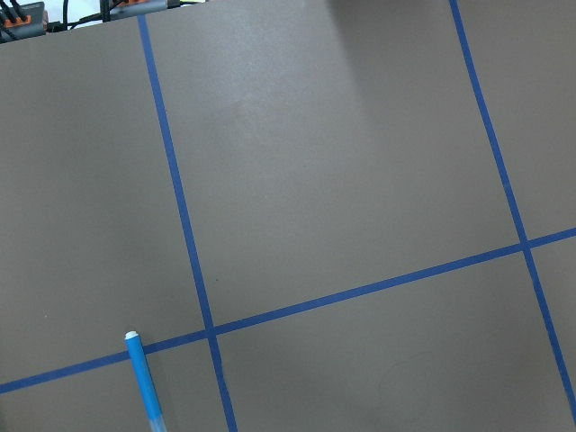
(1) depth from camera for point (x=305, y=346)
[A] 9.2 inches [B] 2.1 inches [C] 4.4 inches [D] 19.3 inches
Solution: [D]
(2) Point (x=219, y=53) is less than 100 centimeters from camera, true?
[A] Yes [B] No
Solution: [A]
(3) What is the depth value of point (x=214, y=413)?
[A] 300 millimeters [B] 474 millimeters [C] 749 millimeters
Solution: [B]
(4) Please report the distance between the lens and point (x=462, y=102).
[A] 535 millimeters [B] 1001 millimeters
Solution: [A]
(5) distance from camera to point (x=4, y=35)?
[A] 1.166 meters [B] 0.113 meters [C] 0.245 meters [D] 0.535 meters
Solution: [D]
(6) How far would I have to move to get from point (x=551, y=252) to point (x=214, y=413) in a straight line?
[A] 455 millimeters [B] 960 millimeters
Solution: [A]
